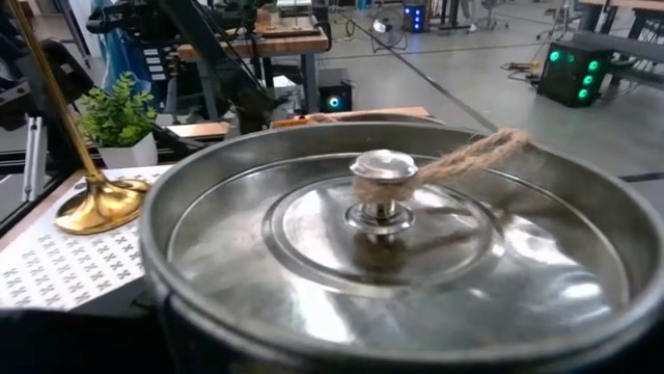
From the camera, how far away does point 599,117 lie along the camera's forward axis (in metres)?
2.705

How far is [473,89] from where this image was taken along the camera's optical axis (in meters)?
3.386

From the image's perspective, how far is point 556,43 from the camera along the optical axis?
298.5cm

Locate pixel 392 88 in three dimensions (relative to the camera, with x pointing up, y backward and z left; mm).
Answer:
(1011, -3475, -654)

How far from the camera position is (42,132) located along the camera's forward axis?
59.1cm

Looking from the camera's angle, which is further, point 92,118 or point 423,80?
point 423,80

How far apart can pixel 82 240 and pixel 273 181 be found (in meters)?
0.164

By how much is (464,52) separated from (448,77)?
117.1cm

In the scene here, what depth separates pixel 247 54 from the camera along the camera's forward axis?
172.6 centimetres

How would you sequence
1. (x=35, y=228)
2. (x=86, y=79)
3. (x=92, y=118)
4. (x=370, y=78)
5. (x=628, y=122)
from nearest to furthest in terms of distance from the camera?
(x=35, y=228)
(x=86, y=79)
(x=92, y=118)
(x=628, y=122)
(x=370, y=78)

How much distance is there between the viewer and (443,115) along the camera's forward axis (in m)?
2.880

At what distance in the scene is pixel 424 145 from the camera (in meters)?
0.164

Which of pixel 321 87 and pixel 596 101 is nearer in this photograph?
pixel 321 87

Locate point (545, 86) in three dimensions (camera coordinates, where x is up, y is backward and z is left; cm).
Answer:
(94.5, -315.4, -204.4)

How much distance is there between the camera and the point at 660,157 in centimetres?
214.6

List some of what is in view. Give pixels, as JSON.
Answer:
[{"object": "silver tin", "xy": [385, 239]}]

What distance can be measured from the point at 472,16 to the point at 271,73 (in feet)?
13.668

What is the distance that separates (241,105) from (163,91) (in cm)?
152.5
